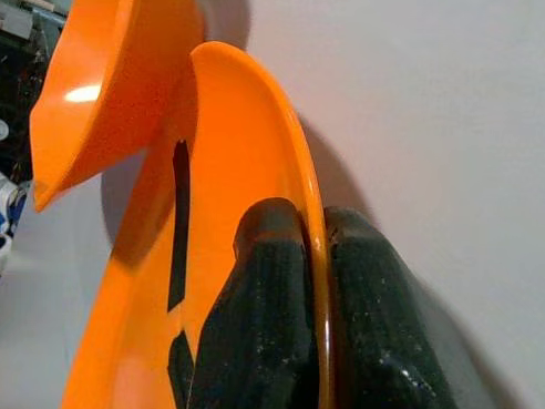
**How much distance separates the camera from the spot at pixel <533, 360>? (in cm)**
About 8.6 centimetres.

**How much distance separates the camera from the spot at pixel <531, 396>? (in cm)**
About 8.6 centimetres.

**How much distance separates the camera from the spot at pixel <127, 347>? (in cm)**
About 22.2 centimetres.

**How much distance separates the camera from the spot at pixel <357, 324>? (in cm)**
About 6.1 centimetres.

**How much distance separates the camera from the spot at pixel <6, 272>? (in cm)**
About 67.6 centimetres.

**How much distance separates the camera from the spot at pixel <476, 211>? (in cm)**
About 10.0 centimetres.

